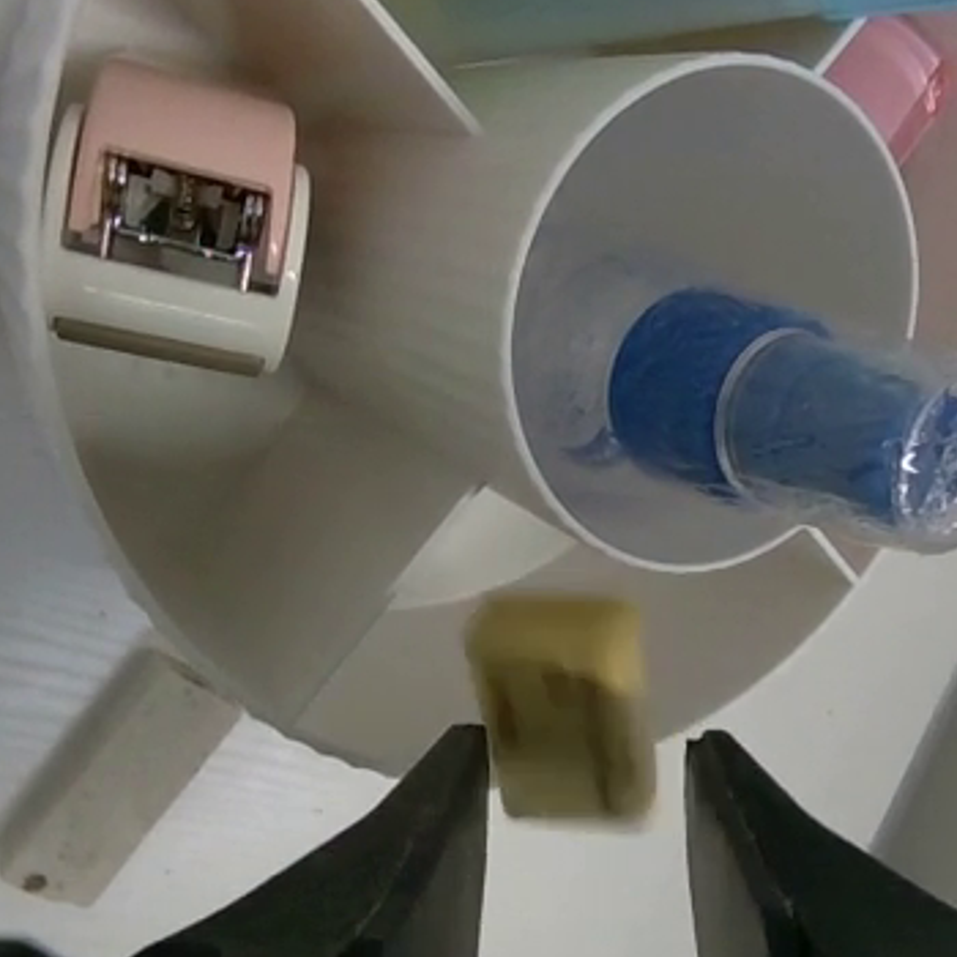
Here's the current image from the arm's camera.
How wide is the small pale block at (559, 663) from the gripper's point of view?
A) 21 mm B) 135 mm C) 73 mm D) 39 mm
A)
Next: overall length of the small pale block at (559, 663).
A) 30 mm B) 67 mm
A)
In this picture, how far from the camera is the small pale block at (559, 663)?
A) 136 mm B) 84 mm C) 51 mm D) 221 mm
A)
